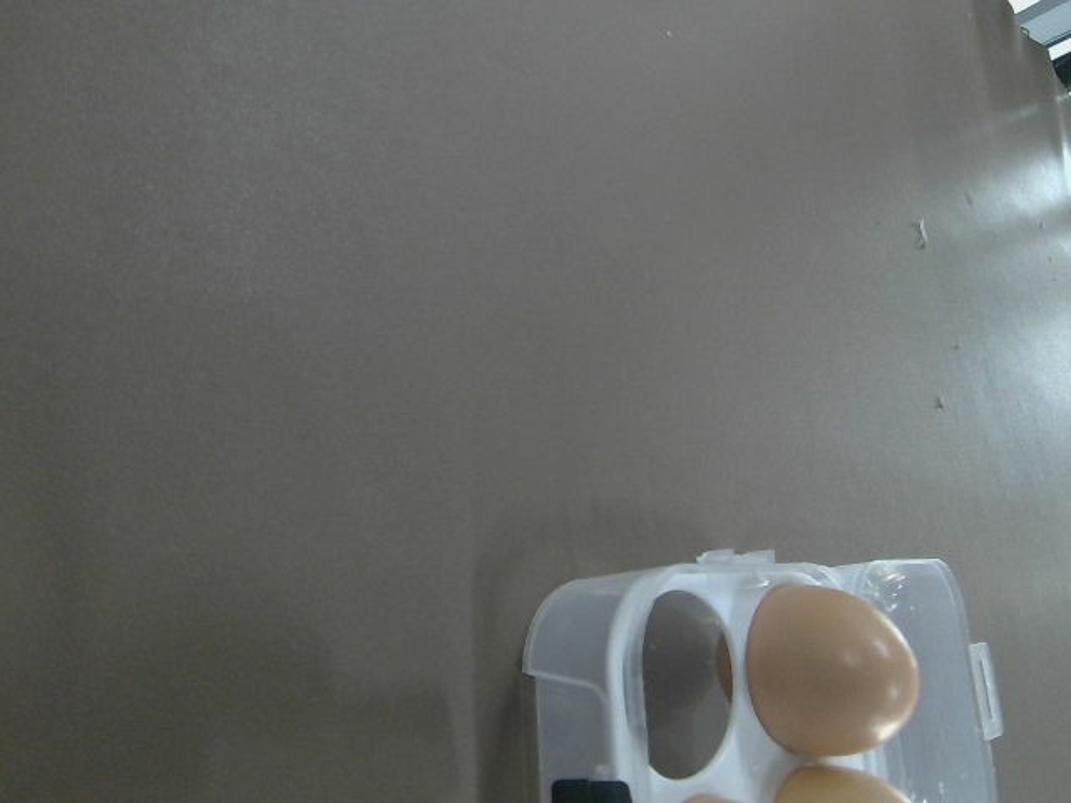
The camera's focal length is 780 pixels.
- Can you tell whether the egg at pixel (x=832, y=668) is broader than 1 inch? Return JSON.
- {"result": true}
